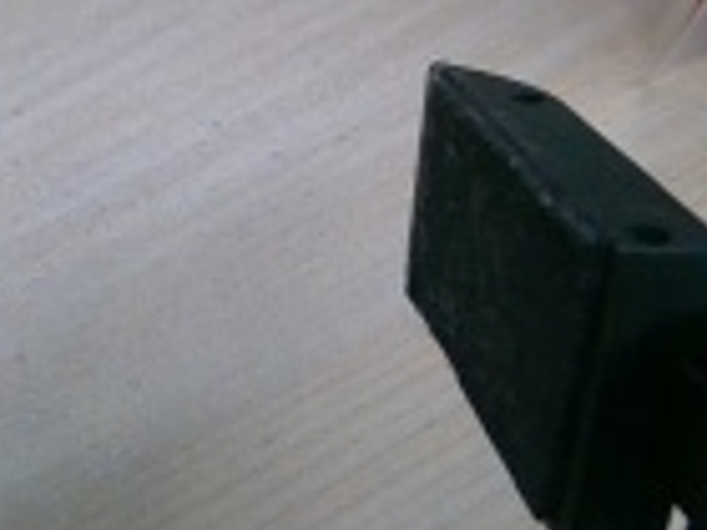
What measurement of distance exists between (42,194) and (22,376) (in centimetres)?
2.7

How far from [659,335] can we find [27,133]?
0.10m

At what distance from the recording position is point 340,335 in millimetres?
154

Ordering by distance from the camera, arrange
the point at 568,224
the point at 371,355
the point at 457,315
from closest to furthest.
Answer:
the point at 568,224 < the point at 457,315 < the point at 371,355

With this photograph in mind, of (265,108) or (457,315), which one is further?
(265,108)

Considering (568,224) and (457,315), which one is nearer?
(568,224)

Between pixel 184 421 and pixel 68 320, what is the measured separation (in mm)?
20

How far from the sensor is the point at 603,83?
0.614 feet

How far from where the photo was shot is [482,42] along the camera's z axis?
0.18 metres

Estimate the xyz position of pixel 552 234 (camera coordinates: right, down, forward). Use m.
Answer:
(0.014, -0.003, 0.088)

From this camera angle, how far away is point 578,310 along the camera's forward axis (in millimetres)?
84

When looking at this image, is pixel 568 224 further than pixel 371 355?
No

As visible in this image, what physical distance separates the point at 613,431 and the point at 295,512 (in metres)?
0.06

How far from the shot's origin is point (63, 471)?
135 millimetres

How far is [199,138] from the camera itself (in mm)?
161

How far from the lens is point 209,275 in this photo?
152 millimetres

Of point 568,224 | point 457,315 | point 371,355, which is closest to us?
point 568,224

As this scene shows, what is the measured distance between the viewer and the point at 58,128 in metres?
0.16

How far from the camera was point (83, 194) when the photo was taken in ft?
0.50

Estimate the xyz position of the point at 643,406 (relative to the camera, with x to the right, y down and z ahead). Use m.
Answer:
(0.020, 0.010, 0.087)

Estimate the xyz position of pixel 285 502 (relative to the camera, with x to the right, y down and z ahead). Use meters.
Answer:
(-0.009, 0.029, 0.142)

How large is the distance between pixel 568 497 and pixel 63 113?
3.82 inches
